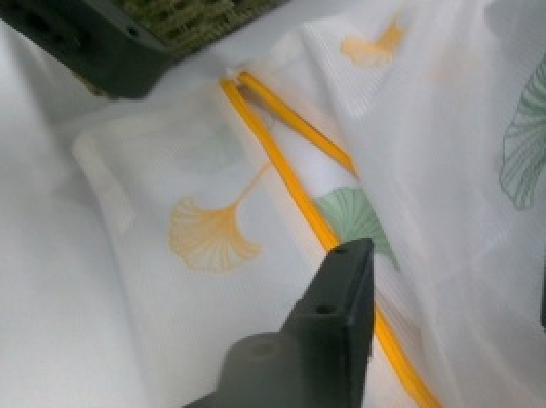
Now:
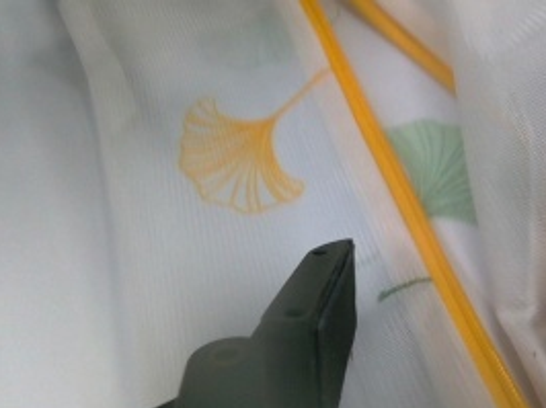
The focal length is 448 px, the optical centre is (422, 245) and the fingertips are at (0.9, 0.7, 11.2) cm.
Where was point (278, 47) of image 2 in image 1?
[233, 153]
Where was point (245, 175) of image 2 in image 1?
[218, 246]
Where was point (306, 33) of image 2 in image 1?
[251, 140]
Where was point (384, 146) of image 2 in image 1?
[314, 211]
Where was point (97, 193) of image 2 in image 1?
[113, 279]
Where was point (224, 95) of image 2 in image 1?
[198, 193]
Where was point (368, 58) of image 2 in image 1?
[295, 152]
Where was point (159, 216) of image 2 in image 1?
[160, 285]
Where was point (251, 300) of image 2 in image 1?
[237, 330]
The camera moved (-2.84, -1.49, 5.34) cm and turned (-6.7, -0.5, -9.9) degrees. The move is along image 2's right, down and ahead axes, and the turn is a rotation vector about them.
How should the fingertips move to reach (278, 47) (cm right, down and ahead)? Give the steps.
In image 1: (233, 153)
Lens distortion: small
With the camera's turn undone = (233, 153) rotated by (6.7, 0.5, 9.9) degrees = (255, 65)
Shift in x = 255 - 278 = -23 px
Pixels from centre = 255 - 422 = -167 px
Depth = (focal length * move right - pixels from centre * move ahead) / shift = (448 * (-2.84) - (-167) * 5.34) / (-23) = (-1272.32 - (-891.78)) / (-23) = -380.54 / (-23) = 16.5 cm
Right of the camera = (x - centre x) * depth / focal length = (278 - 422) * 16.5 / 448 = -5.3 cm
Down from the camera = (y - centre y) * depth / focal length = (47 - 245) * 16.5 / 448 = -7.3 cm
From the fingertips = (right, down, depth) - fingertips = (-5.3, -7.3, 16.5) - (0.9, 0.7, 11.2) = (-6.2, -8.0, 5.3) cm
Between the fingers? no
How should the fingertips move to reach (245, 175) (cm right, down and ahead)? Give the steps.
In image 1: (218, 246)
Lens distortion: small
With the camera's turn undone = (218, 246) rotated by (6.7, 0.5, 9.9) degrees = (228, 159)
Shift in x = 228 - 245 = -17 px
Pixels from centre = 228 - 422 = -194 px
Depth = (focal length * move right - pixels from centre * move ahead) / shift = (448 * (-2.84) - (-194) * 5.34) / (-17) = (-1272.32 - (-1035.96)) / (-17) = -236.36 / (-17) = 13.9 cm
Right of the camera = (x - centre x) * depth / focal length = (245 - 422) * 13.9 / 448 = -5.5 cm
Down from the camera = (y - centre y) * depth / focal length = (175 - 245) * 13.9 / 448 = -2.2 cm
From the fingertips = (right, down, depth) - fingertips = (-5.5, -2.2, 13.9) - (0.9, 0.7, 11.2) = (-6.4, -2.9, 2.7) cm
Between the fingers? no
